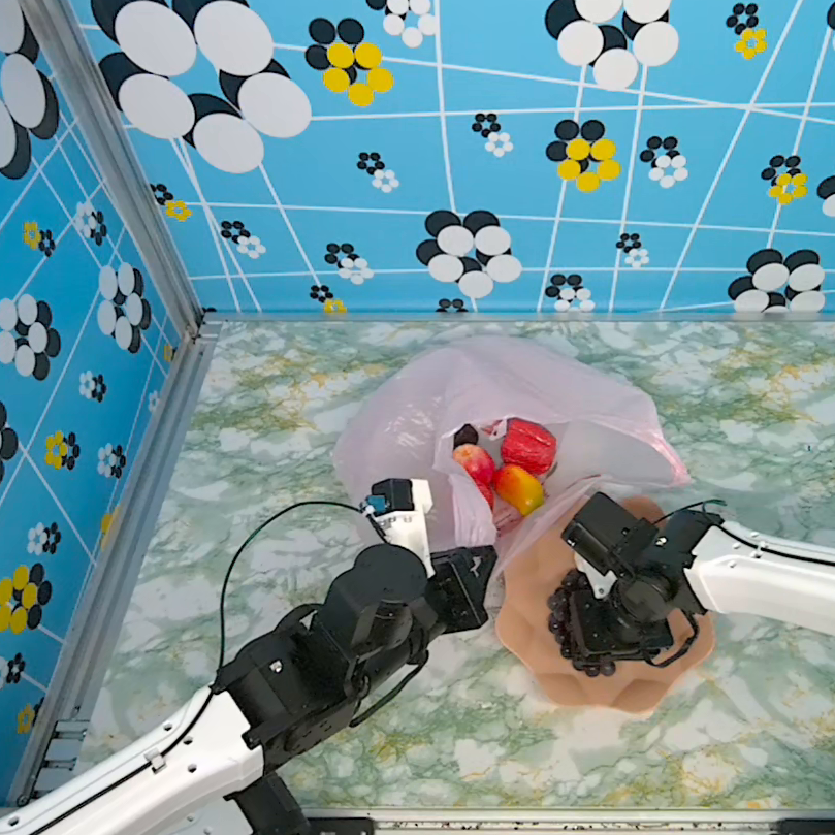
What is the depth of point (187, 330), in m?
1.26
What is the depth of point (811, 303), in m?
1.25
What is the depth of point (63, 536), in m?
0.95
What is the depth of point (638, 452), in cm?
80.2
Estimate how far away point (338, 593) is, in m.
0.55
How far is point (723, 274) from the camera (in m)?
1.22
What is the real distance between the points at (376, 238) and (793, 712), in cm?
84.6
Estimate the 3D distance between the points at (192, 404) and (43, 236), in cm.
31.8
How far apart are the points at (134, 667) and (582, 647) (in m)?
0.53
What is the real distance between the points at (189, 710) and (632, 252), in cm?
89.0
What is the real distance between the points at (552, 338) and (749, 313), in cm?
34.7
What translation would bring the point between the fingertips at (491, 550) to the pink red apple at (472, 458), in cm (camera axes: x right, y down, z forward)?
-3.0, -6.9, 23.8
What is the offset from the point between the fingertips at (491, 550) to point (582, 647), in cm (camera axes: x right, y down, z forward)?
9.1, 9.8, 0.5
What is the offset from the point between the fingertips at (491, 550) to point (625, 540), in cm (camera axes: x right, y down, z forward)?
12.7, -1.9, -4.5
